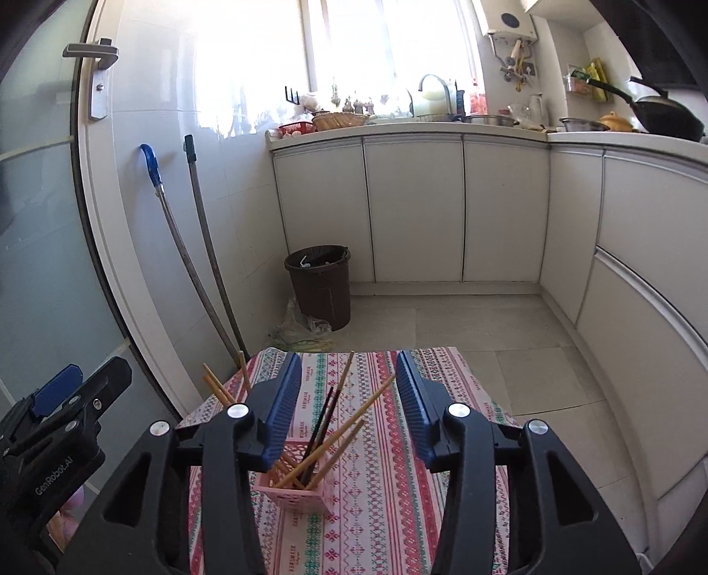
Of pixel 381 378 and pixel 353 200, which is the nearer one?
pixel 381 378

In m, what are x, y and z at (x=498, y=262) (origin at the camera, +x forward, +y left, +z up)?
(1.061, -0.651, 0.133)

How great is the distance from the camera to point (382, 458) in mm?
335

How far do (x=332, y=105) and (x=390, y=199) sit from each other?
865mm

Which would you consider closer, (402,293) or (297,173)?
(297,173)

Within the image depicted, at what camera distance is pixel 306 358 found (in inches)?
21.87

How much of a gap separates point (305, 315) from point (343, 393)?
62.4 centimetres

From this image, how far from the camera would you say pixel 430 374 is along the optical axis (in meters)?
0.471

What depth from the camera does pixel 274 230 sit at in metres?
1.100

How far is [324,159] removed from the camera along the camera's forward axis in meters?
1.009

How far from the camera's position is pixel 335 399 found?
269 mm

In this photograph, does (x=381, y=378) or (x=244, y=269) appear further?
(x=244, y=269)

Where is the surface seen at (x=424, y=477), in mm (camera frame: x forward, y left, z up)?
(300, -102, -253)

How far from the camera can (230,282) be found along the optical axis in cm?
81.8

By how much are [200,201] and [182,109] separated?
308 mm

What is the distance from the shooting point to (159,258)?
0.521m

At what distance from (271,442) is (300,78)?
1800 mm
